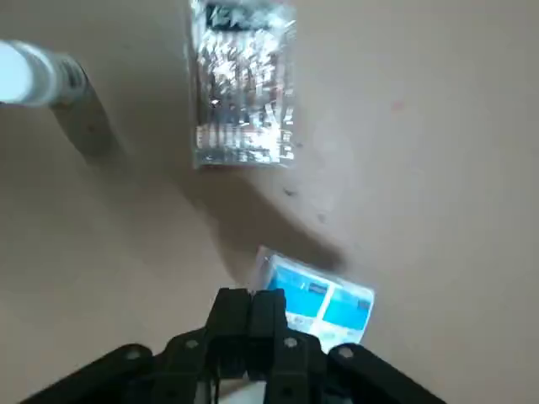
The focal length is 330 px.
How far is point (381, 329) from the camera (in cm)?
29.8
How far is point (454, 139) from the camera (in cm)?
24.9
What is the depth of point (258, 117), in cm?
23.4
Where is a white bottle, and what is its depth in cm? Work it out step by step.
Pixel: (38, 77)
Edges: (43, 50), (43, 105)
Size in pixels = 105 − 50 = 55 px
Real size ≈ 3.0 cm
Distance = focal length × real size ÷ size in pixels = 330 × 3.0 ÷ 55 = 18.0 cm
